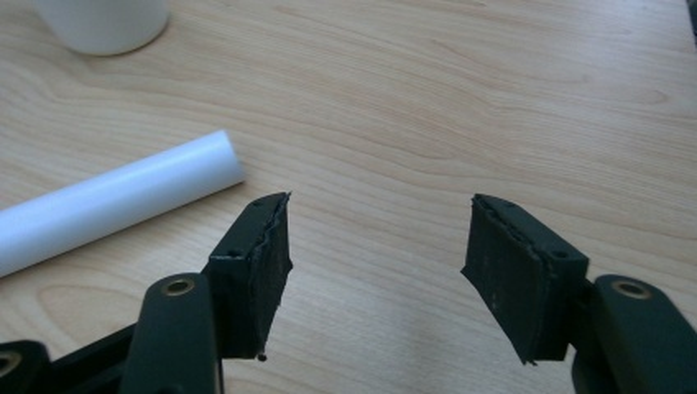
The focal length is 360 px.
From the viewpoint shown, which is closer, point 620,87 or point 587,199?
point 587,199

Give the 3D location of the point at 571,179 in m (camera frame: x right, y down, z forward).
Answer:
(0.110, -0.008, 0.175)

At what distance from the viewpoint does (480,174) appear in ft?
0.580

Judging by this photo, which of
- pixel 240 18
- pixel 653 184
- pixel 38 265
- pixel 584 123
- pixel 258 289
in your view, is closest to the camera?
pixel 258 289

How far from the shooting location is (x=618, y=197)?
169 millimetres

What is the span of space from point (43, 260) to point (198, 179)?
0.072 m

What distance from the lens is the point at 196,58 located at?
228 millimetres

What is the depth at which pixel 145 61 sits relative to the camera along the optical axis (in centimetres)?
22.7

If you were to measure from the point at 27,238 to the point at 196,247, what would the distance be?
0.064m

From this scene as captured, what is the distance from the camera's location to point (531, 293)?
72mm

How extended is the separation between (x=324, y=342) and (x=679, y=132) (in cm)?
21.6

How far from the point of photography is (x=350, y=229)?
0.161 metres

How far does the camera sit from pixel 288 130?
193mm

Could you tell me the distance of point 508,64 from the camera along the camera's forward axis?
0.732ft

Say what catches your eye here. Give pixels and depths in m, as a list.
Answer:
- toothbrush handle (115,197): 0.149 m

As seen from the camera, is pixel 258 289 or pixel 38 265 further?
pixel 38 265

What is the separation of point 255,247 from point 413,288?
91 millimetres

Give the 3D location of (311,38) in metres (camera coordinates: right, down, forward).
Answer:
(-0.024, -0.106, 0.238)
